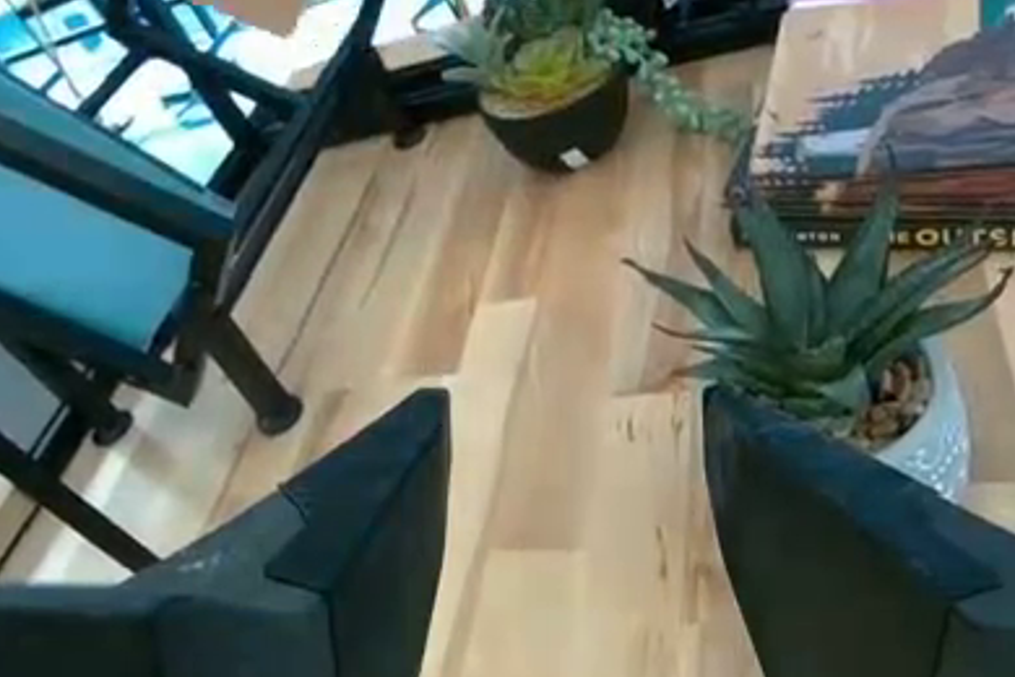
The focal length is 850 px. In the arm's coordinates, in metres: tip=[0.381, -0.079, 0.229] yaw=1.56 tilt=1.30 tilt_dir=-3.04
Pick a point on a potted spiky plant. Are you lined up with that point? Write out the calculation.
Potted spiky plant: at (826, 326)
Where the gripper would land if lowered straight down: below the picture
Gap right in the picture ≈ 0.061 m
Gap up in the picture ≈ 0.155 m
Picture right, in the arm's axes = (cos(yaw), sin(yaw)) = (cos(1.56), sin(1.56)) = (0.011, 1.000)
Picture up, in the arm's axes = (-sin(yaw), cos(yaw)) = (-1.000, 0.011)
Move = gap right × picture right + gap up × picture up = 0.061 × (0.011, 1.000) + 0.155 × (-1.000, 0.011) = (-0.154, 0.063) m
Target = tip + move = (0.381, -0.079) + (-0.154, 0.063) = (0.227, -0.016) m
Length of the move = √((-0.154)² + 0.063²) = 0.166 m
Lined up (within 0.02 m)? 0.166 ≥ 0.02, so no
